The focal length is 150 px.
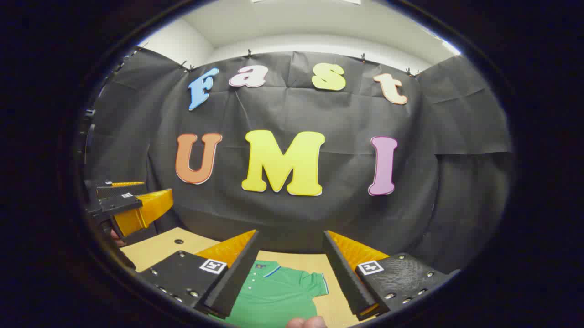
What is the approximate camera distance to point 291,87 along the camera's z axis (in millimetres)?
674

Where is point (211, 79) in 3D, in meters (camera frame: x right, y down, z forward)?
(-0.539, -0.668, 0.675)

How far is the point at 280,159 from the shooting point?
0.616 metres

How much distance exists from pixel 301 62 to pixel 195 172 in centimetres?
96.1

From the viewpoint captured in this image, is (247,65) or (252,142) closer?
(252,142)

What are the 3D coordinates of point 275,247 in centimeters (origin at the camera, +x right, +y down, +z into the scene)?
(-8.1, 42.4, 59.4)

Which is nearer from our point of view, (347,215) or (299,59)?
(347,215)

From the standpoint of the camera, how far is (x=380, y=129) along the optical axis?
610 millimetres

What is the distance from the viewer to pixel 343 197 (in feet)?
1.916

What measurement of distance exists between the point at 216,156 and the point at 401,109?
104.6cm

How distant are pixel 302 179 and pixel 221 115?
0.551 meters

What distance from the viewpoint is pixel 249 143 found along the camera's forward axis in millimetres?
632

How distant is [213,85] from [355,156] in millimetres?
928

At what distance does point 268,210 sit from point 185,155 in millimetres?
541

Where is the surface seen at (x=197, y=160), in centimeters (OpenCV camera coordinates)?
(-47.3, -4.2, 61.4)

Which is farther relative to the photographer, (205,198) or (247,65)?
(247,65)

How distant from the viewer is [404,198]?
1.831 ft

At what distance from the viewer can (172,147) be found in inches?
23.89

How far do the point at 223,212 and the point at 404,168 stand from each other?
0.900 m

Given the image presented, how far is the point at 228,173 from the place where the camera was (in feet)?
2.030

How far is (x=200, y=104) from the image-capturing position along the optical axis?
0.649 m
